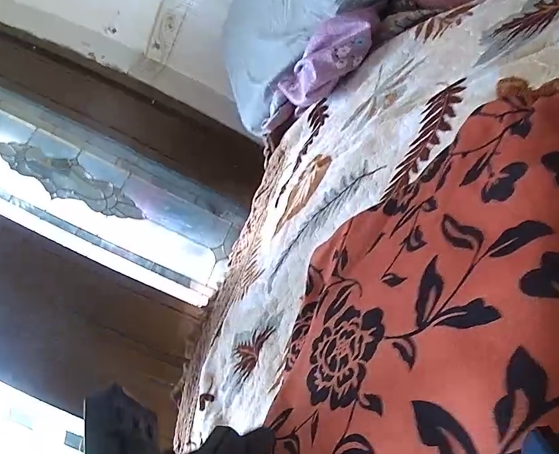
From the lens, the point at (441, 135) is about 0.364m away.
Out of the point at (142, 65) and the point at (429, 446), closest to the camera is the point at (429, 446).
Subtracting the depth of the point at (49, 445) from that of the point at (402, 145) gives -0.528m.
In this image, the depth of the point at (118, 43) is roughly 1.276m.
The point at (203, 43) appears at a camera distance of 1.208m.
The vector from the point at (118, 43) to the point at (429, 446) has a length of 1.519m.
